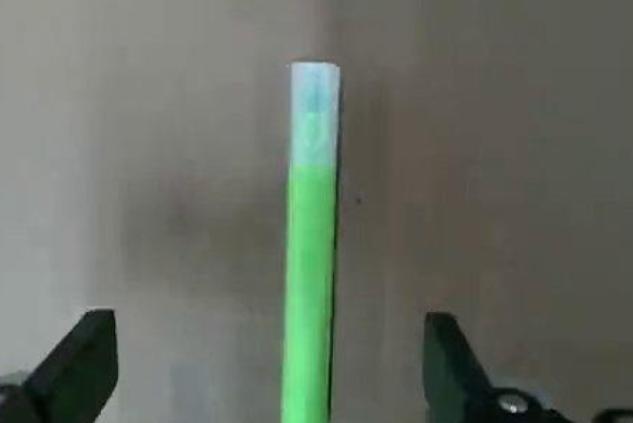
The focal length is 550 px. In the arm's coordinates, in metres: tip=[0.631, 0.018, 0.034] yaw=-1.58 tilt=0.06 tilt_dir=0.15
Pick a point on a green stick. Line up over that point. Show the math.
Green stick: at (315, 79)
Going straight down, the gripper lands at: (279, 289)
Error right in the image ≈ 0.011 m
Error up in the image ≈ 0.069 m
Image right, in the arm's axes = (cos(yaw), sin(yaw)) = (cos(-1.58), sin(-1.58)) = (-0.009, -1.000)
Image up, in the arm's axes = (-sin(yaw), cos(yaw)) = (1.000, -0.009)
Move = error right × image right + error up × image up = 0.011 × (-0.009, -1.000) + 0.069 × (1.000, -0.009) = (0.069, -0.012) m
Goal = tip + move = (0.631, 0.018) + (0.069, -0.012) = (0.700, 0.006) m
Distance to move = √(0.069² + (-0.012)²) = 0.070 m
Lined up already (within 0.02 m)? 0.070 ≥ 0.02, so no
